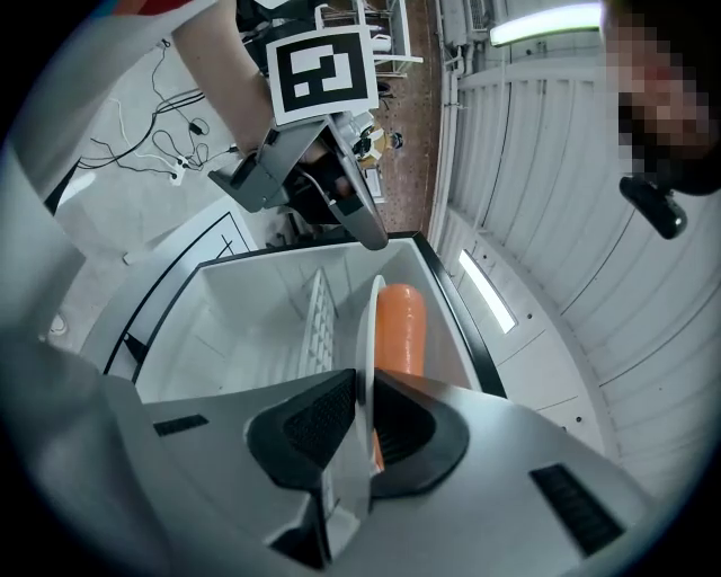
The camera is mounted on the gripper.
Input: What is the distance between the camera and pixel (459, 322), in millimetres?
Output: 156 millimetres.
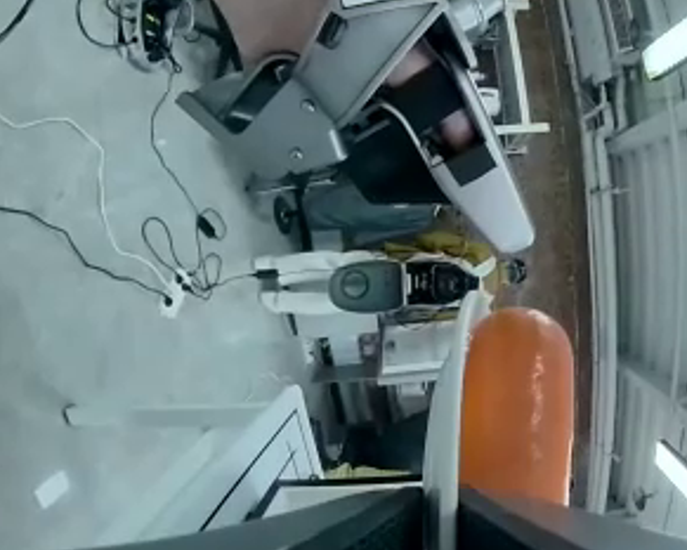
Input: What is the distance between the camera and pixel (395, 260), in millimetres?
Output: 2112 millimetres.
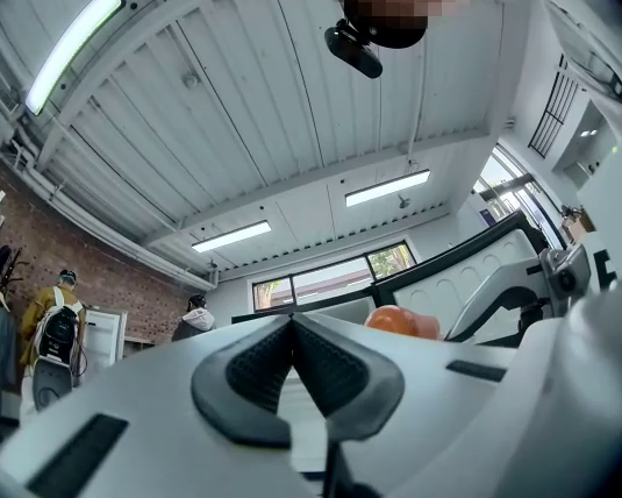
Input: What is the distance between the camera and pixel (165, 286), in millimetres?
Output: 2542 millimetres.
